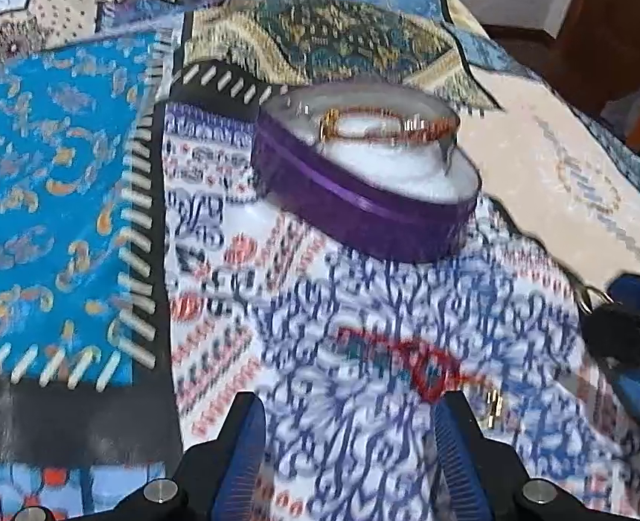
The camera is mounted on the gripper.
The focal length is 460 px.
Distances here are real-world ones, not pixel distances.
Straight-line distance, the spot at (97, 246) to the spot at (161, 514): 12.7 cm.
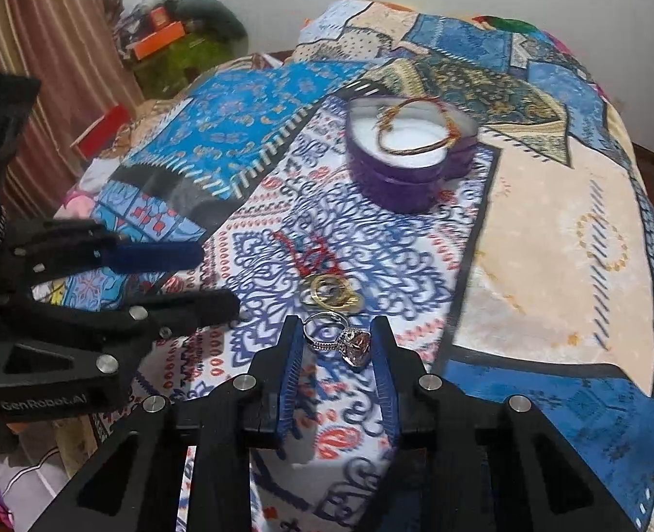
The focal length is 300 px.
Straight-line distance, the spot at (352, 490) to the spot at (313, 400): 4.0 cm.
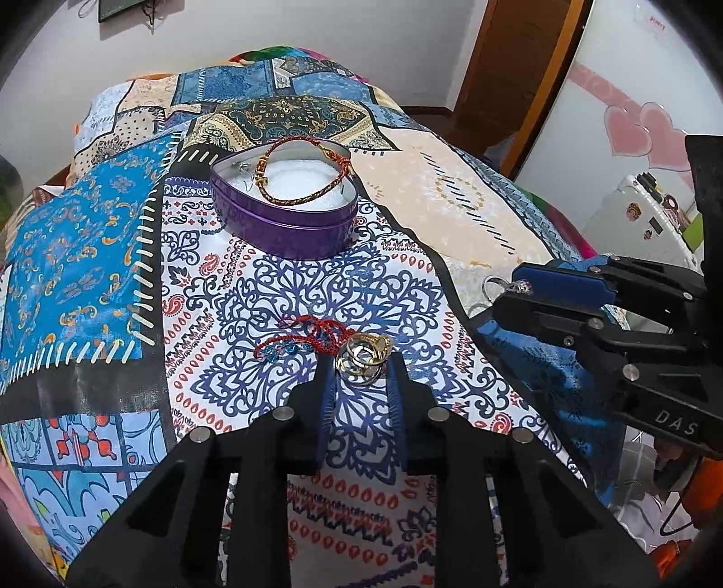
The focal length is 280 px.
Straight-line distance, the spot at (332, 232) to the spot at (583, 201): 117.9 cm.
